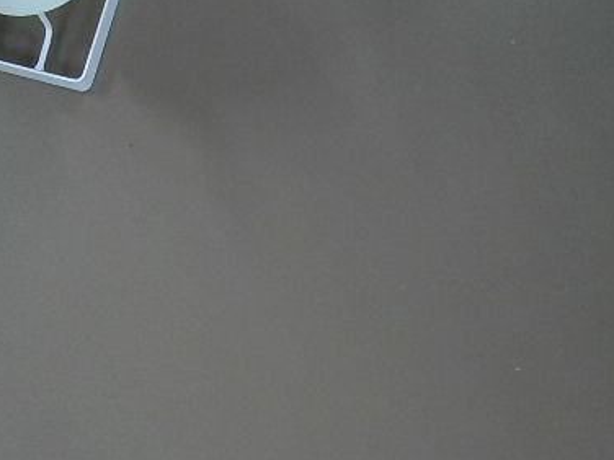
camera-to-spot at (x=342, y=227) distance (cm): 40.0
the spot at (x=170, y=4) camera distance (cm): 42.0
camera-to-spot at (x=317, y=256) distance (cm): 39.7
the spot at (x=260, y=57) range from camera (cm): 41.5
the spot at (x=95, y=442) z-depth (cm): 37.7
true distance the spot at (x=95, y=442) to the spot at (x=342, y=227) (cm): 17.0
the spot at (x=224, y=121) depth value (cm): 40.9
the spot at (x=240, y=168) distance from lens (cm): 40.4
